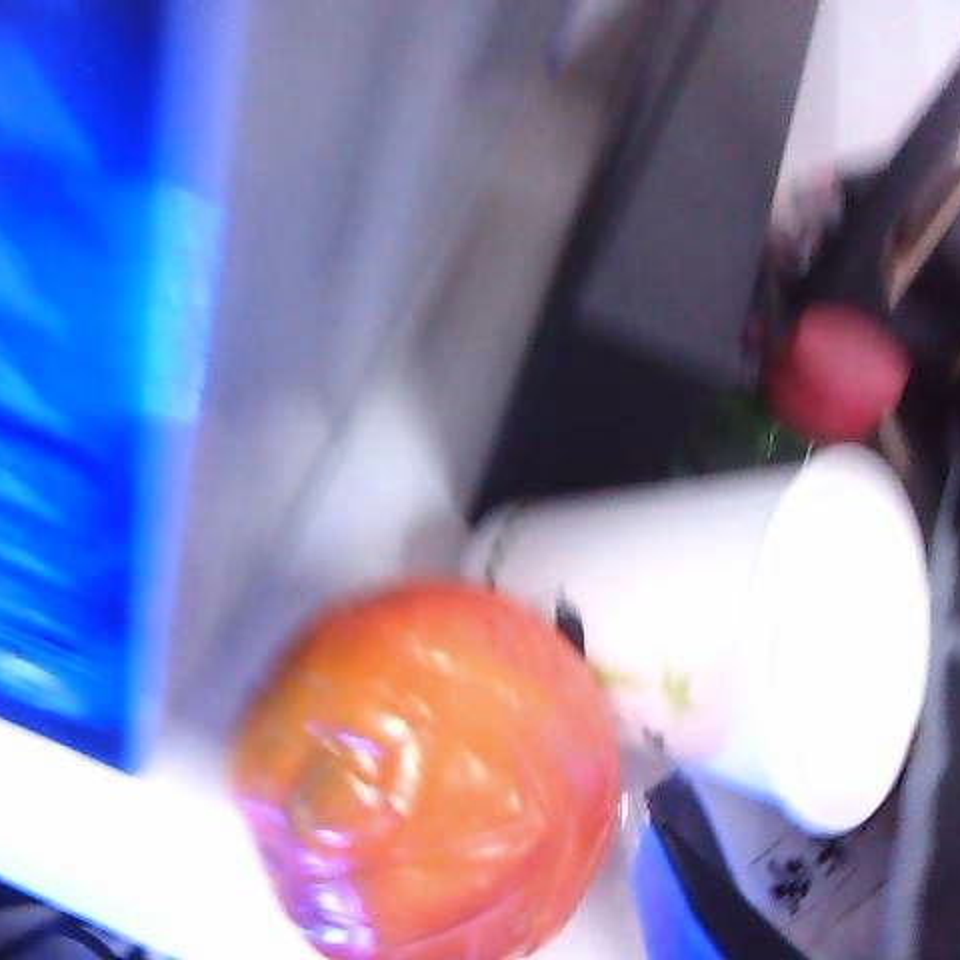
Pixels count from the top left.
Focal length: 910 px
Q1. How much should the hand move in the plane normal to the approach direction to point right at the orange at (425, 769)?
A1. Right: 0.6 in, down: 1.6 in.

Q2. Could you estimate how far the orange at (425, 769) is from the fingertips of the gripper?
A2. 2.5 in.

